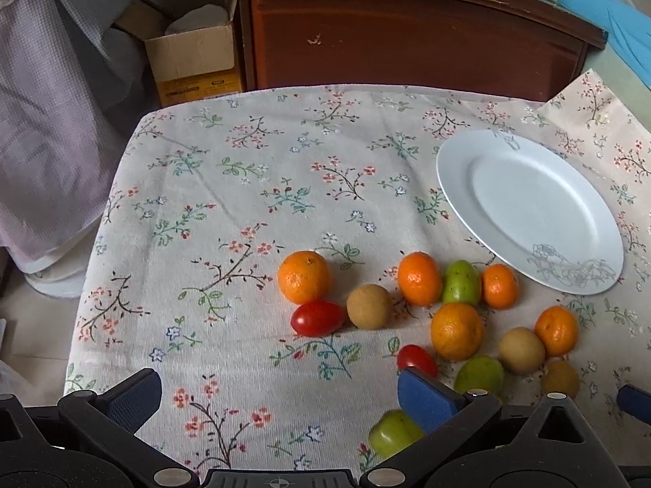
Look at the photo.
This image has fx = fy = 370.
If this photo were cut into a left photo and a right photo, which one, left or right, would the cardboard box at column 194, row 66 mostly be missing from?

right

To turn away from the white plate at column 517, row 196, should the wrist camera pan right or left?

left

